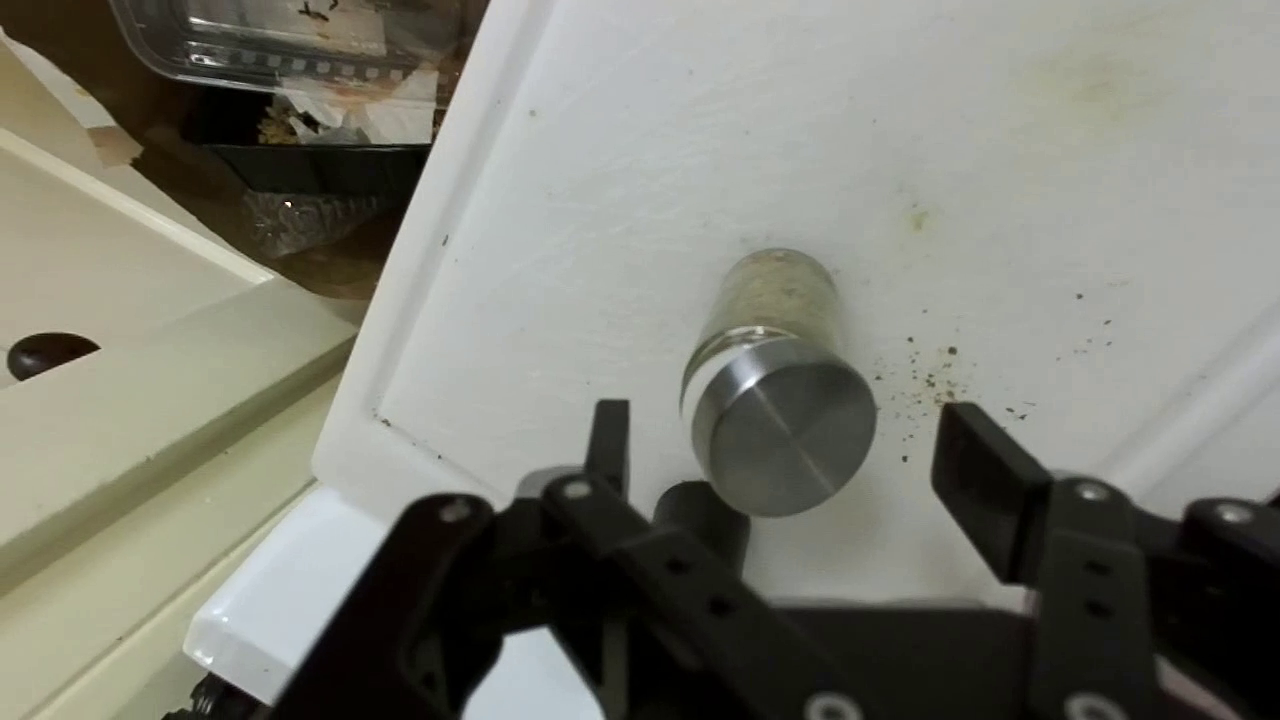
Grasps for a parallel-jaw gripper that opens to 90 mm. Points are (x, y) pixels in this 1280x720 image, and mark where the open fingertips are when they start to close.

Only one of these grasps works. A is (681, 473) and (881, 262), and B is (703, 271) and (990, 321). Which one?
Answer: A

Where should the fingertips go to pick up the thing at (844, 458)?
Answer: [[651, 366], [919, 404]]

